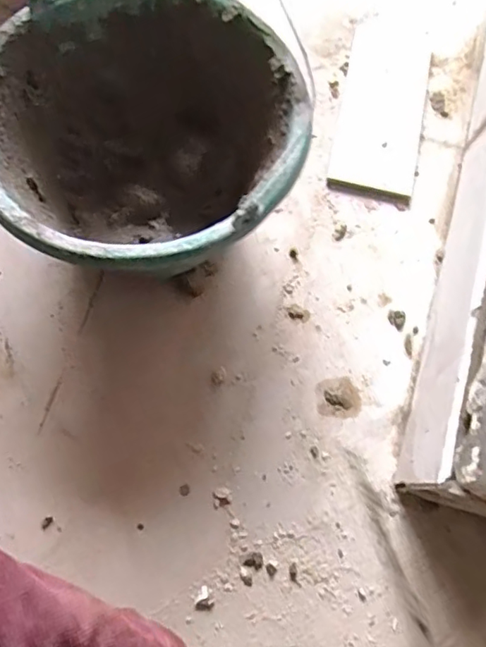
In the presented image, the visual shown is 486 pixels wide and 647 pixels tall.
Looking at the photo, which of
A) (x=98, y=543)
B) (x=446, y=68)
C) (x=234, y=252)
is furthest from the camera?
(x=446, y=68)

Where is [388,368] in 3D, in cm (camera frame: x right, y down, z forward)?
(14.7, 4.5, 56.5)

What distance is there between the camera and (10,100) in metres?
0.46

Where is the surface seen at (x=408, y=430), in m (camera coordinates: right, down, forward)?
(0.159, 0.103, 0.539)

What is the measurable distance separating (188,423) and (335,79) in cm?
44.8

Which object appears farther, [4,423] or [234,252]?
[234,252]

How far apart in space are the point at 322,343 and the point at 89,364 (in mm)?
234

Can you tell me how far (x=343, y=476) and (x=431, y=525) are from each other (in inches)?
3.53

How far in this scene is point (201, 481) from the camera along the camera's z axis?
0.52m

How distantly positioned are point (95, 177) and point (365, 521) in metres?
0.43

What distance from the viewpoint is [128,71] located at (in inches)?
20.79

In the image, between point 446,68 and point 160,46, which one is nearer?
point 160,46

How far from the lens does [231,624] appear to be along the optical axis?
489 millimetres

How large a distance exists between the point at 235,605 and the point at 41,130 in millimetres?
460

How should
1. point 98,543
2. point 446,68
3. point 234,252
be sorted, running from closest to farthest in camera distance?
1. point 98,543
2. point 234,252
3. point 446,68

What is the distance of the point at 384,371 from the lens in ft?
1.85

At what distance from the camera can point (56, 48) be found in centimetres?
48.1

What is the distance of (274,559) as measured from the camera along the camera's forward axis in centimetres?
50.6

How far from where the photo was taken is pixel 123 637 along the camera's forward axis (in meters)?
0.33

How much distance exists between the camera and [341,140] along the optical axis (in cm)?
63.7

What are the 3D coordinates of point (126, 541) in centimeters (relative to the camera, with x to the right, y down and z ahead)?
(-10.5, 19.5, 50.2)

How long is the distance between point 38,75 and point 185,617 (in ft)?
1.61

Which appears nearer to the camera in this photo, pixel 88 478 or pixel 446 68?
pixel 88 478
